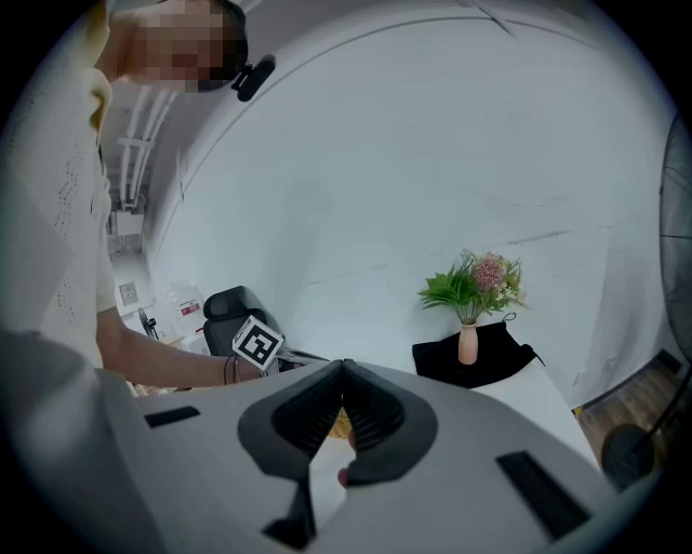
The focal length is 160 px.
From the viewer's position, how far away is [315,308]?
0.698m

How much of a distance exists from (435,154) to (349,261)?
0.464m

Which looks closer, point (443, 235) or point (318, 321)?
point (443, 235)

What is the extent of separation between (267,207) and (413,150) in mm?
642

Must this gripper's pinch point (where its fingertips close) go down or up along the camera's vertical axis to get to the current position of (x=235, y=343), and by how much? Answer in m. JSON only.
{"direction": "down", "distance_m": 0.057}

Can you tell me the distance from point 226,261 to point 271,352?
0.932 m

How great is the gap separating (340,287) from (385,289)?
17.4 centimetres

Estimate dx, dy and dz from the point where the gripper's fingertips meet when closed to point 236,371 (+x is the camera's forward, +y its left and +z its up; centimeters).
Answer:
(13.5, 19.3, -11.5)

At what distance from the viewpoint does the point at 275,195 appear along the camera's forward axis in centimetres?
65.5

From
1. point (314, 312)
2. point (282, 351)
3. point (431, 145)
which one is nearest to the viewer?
point (282, 351)

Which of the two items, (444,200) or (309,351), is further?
(309,351)

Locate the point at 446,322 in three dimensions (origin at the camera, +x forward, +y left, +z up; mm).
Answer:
(503, -344, -151)

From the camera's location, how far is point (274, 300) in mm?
791

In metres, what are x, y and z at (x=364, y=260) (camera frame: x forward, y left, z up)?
(0.570, -0.066, 0.066)

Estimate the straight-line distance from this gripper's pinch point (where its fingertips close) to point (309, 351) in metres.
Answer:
0.750

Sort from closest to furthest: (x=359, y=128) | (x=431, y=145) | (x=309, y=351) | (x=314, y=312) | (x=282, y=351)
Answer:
(x=282, y=351)
(x=431, y=145)
(x=359, y=128)
(x=314, y=312)
(x=309, y=351)

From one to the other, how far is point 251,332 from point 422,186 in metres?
0.586

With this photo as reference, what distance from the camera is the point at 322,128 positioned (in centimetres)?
50.8

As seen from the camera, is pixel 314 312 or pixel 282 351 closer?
pixel 282 351

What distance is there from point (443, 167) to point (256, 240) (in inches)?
33.19

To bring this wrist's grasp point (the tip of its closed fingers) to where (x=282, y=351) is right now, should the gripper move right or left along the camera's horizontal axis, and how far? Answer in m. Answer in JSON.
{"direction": "left", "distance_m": 0.110}

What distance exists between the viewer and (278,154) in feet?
1.980

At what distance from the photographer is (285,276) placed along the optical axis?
2.378ft

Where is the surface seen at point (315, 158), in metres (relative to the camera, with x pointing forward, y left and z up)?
(0.551, 0.121, 0.473)

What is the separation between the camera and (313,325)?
28.50 inches

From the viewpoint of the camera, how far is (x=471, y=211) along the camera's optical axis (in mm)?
404

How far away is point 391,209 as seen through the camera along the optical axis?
499 millimetres
